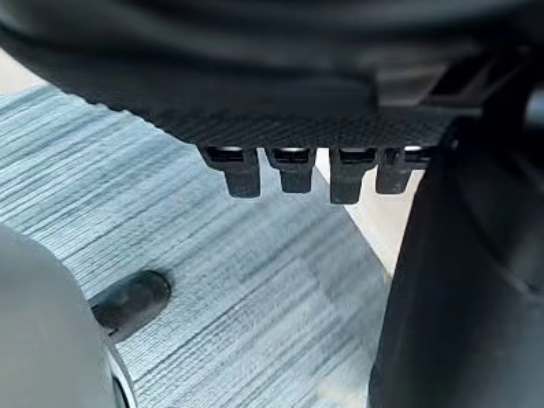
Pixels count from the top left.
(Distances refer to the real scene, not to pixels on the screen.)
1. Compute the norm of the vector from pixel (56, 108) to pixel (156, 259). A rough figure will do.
23 centimetres.
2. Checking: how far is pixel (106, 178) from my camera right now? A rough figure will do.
59 centimetres.
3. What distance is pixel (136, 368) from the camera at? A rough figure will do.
54 centimetres.
